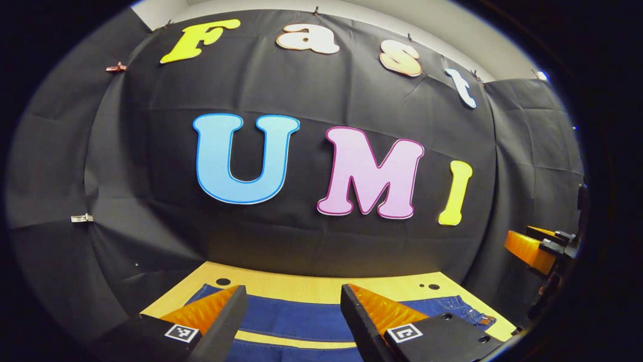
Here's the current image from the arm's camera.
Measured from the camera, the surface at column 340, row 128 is 55.5 centimeters away.
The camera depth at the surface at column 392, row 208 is 60.2 centimeters.
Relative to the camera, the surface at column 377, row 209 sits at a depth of 60.4 centimeters.
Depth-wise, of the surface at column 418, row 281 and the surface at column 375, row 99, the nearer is the surface at column 375, row 99.
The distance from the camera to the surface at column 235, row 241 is 58.6 centimeters.
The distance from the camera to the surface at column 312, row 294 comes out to 53.2 centimeters.
